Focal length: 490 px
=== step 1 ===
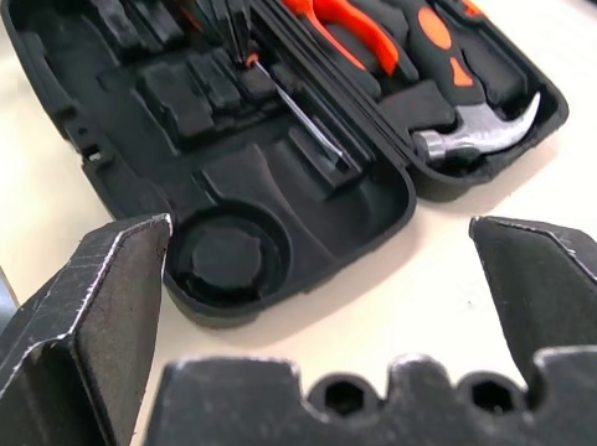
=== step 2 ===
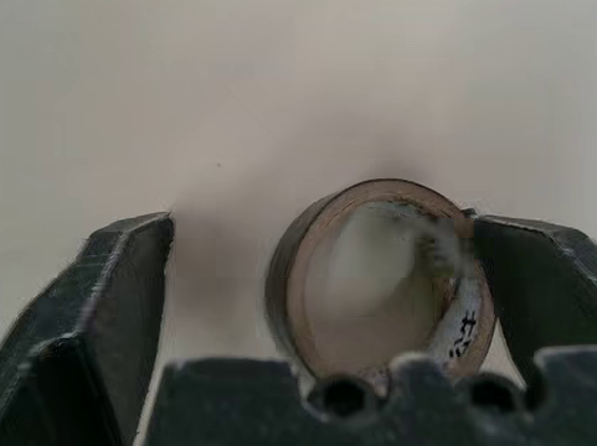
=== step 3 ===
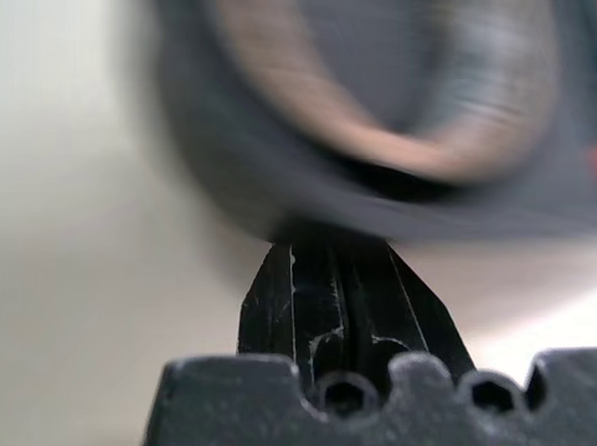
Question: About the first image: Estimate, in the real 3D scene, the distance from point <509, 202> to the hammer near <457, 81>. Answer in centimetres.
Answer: around 8.5 cm

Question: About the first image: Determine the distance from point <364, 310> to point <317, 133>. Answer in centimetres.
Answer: around 10.2 cm

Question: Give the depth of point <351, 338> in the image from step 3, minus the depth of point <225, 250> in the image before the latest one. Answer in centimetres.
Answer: -3.6 cm

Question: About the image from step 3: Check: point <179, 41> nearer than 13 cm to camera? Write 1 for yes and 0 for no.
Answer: 1

